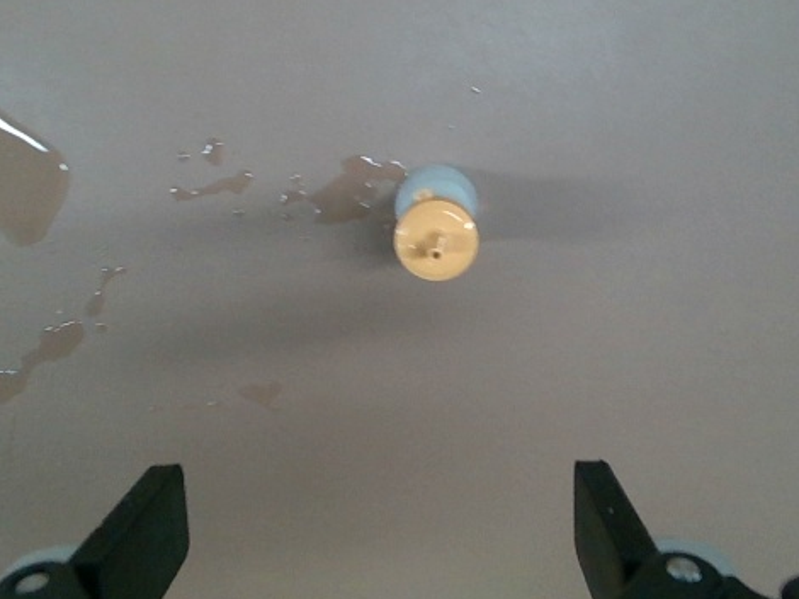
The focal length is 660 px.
To land the fingertips on the sauce at (436, 228), translate the gripper 20 mm right, 31 mm up and 265 mm forward.
